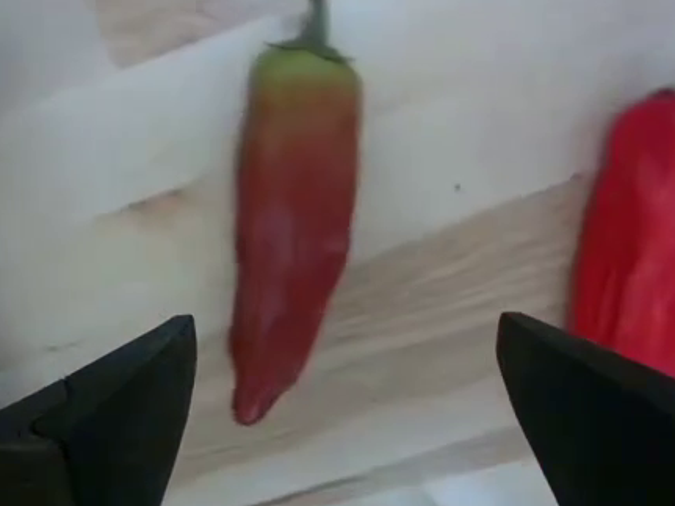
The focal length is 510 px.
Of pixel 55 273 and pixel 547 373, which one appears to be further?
pixel 55 273

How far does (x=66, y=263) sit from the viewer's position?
7.16 inches

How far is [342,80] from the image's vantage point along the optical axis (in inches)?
5.90

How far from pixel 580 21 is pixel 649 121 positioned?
4.2 cm

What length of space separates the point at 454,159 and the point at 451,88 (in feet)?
0.080

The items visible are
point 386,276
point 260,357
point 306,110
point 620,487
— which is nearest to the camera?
point 620,487

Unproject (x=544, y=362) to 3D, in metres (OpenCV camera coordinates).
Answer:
(0.036, 0.019, 0.092)

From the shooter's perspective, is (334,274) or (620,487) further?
(334,274)

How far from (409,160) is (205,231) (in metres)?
0.078

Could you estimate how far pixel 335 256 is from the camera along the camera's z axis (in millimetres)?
165

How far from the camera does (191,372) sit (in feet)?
0.332

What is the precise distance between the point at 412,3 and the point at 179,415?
14.9 cm

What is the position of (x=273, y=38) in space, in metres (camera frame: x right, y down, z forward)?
(-0.022, -0.073, 0.170)

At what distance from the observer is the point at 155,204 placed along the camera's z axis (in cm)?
18.0

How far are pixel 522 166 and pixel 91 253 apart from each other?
16.1cm

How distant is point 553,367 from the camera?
89mm

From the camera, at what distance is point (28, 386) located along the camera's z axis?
192mm

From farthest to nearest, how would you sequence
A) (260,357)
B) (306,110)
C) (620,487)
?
(260,357) > (306,110) > (620,487)

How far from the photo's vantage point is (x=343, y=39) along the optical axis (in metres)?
0.172

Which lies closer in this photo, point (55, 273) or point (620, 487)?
point (620, 487)

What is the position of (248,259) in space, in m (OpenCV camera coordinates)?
(-0.029, 0.002, 0.164)

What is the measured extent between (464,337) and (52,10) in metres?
0.189

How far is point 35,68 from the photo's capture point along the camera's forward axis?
165 mm
